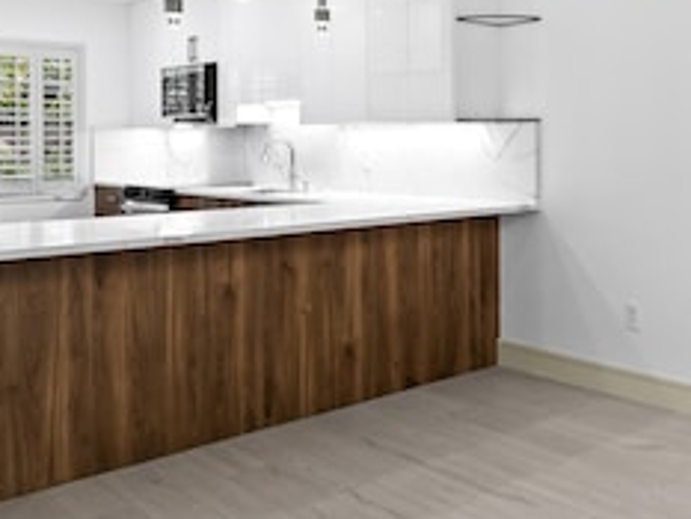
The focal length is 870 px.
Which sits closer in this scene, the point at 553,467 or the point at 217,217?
the point at 553,467

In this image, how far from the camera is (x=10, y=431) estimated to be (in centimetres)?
351

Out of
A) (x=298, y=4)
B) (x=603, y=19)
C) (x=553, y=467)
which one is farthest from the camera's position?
(x=298, y=4)

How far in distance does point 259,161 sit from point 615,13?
3.68 m

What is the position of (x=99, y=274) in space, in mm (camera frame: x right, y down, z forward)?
(-879, 36, 3597)

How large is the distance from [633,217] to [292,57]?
2875 mm

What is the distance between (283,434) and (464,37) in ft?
7.33

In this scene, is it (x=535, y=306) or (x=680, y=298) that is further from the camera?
(x=535, y=306)

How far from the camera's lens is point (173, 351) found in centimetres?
382

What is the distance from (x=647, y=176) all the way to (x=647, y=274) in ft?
1.56

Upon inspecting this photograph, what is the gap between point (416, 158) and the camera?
5.44 m

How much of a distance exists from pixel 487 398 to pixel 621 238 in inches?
40.4

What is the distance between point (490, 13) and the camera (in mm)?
4776

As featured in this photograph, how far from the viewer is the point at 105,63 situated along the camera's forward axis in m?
8.19

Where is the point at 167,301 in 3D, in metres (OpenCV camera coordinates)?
(-0.67, 0.15, 3.78)

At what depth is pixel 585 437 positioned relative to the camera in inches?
146

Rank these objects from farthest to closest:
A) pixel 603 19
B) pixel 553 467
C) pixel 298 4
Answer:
pixel 298 4 → pixel 603 19 → pixel 553 467

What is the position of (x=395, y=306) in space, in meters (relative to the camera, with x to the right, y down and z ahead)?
(0.28, 0.23, 4.47)

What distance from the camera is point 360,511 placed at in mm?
3138

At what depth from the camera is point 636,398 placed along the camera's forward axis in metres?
4.14

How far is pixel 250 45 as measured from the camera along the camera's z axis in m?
6.49

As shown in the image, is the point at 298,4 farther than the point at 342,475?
Yes

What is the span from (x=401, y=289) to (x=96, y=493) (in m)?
1.64
